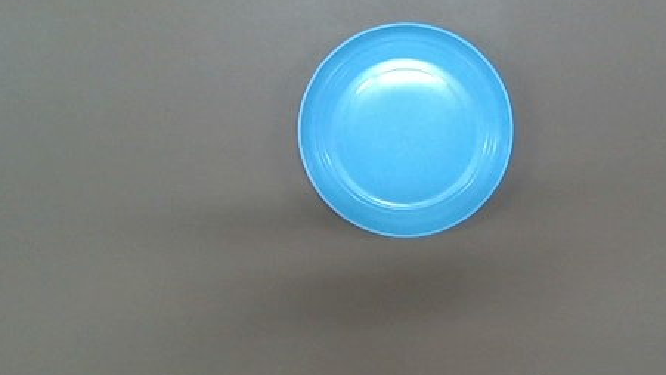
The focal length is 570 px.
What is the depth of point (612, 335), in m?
0.588
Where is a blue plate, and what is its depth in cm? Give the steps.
Location: (406, 118)
Opposite edges: (330, 54), (480, 205)
Span in the image = √((480 - 330)² + (205 - 54)²) = 213 px
Real span ≈ 19.7 cm
Depth = focal length × real span / span in the image = 570 × 19.7 / 213 = 52.7 cm
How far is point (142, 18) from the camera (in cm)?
52.5
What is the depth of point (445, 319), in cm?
57.9
